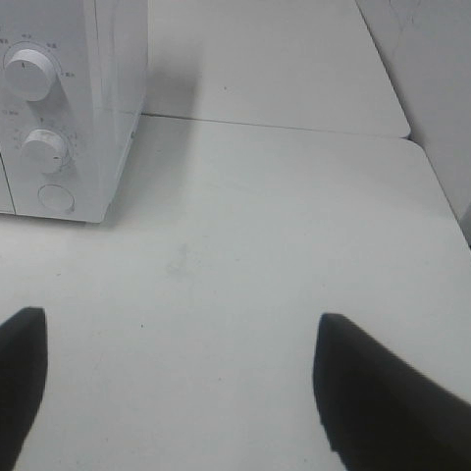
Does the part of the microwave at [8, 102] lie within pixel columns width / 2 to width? no
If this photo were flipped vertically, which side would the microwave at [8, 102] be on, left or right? left
